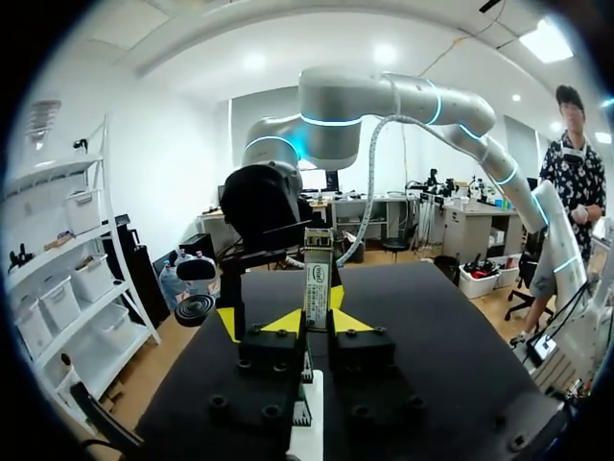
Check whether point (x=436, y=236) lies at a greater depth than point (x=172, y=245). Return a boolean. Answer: True
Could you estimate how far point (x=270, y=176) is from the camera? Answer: 18 cm.
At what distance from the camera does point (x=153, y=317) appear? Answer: 124 cm.
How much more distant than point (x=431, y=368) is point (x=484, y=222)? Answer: 120 cm.
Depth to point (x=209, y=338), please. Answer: 36 cm.
